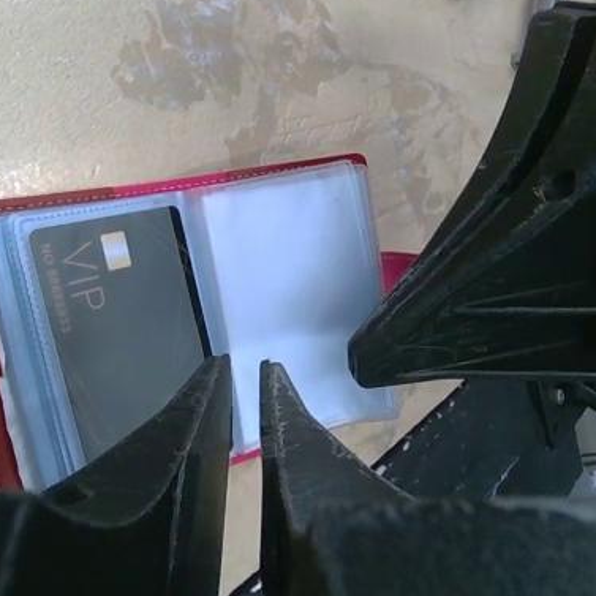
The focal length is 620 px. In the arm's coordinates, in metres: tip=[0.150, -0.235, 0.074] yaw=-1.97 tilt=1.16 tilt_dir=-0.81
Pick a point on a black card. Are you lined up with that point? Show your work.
Black card: pixel (117, 283)
Going straight down, the gripper lands at: (134, 372)
Gap right in the picture: about -0.008 m
Gap up in the picture: about 0.026 m
Picture right, in the arm's axes = (cos(yaw), sin(yaw)) = (cos(-1.97), sin(-1.97)) = (-0.389, -0.921)
Picture up, in the arm's axes = (-sin(yaw), cos(yaw)) = (0.921, -0.389)
Move = gap right * picture right + gap up * picture up = -0.008 * (-0.389, -0.921) + 0.026 * (0.921, -0.389) = (0.027, -0.003) m
Goal = tip + move = (0.150, -0.235) + (0.027, -0.003) = (0.177, -0.238) m
Length of the move = sqrt(0.027^2 + (-0.003)^2) = 0.027 m
Lined up (within 0.02 m)? 0.027 >= 0.02, so no
